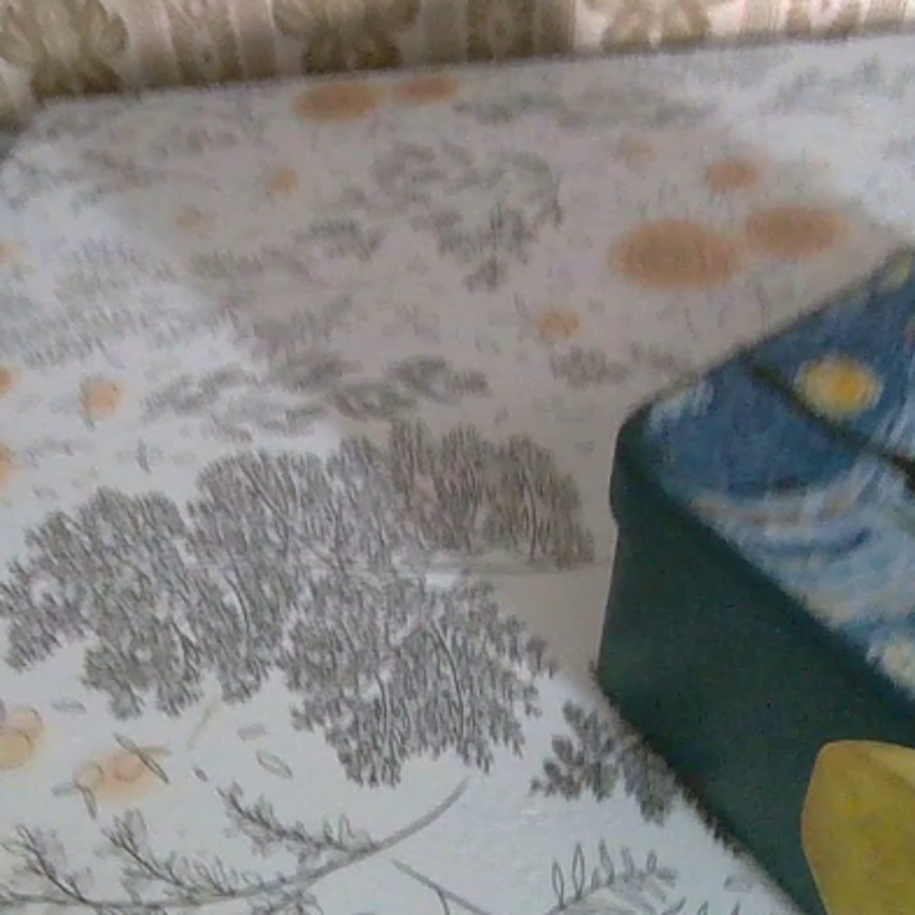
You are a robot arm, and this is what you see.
(1) Estimate the straight-line distance from the gripper tips to the blue tin near (850, 536). Tell me briefly.
Solution: About 0.087 metres straight-line.
